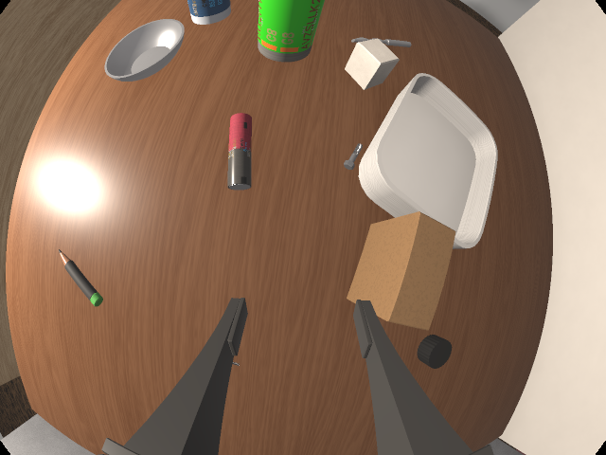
### What is the distance between the camera and the block at (370, 63), in cm? A rough figure will do. Answer in JSON.
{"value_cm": 20}

### Depth estimate for pixel (173, 376), please. [cm] A rough figure will do. Answer in JSON.
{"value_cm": 17}

### Judging by depth only, is the box at (404, 268) nearer to the viewer than the bolt at (352, 158)? Answer in JSON.
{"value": true}

